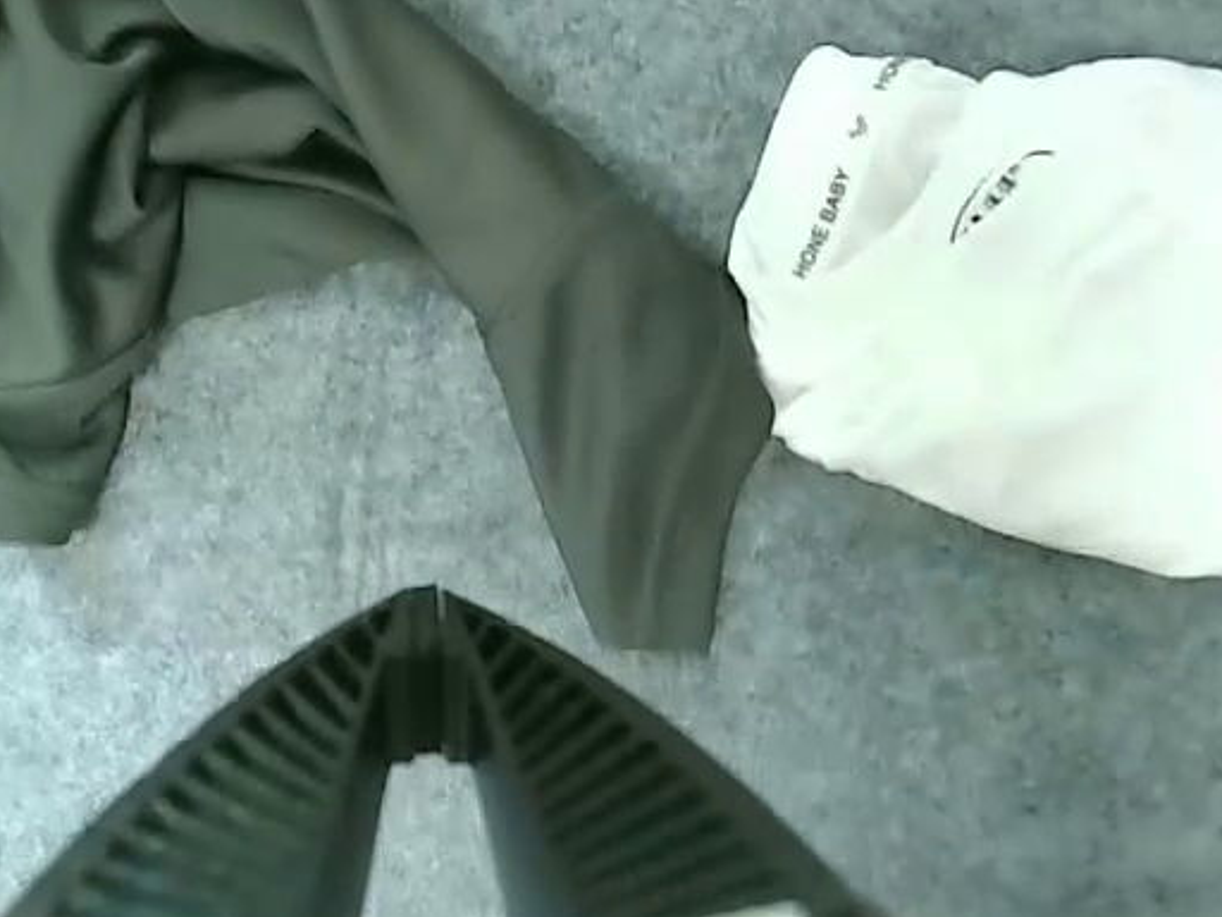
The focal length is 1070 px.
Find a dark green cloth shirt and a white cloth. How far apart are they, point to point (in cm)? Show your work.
Dark green cloth shirt: at (68, 134), depth ≈ 24.9 cm
White cloth: at (1001, 273), depth ≈ 24.4 cm
Offset across the image ≈ 21.5 cm
Depth offset = 24.9 - 24.4 = 0.5 cm
Straight-line distance = √(offset across the image² + depth offset²) = √(21.5² + 0.5²) = 21.5 cm
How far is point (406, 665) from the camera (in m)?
0.120
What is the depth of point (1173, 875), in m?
0.264
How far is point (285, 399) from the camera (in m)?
0.288
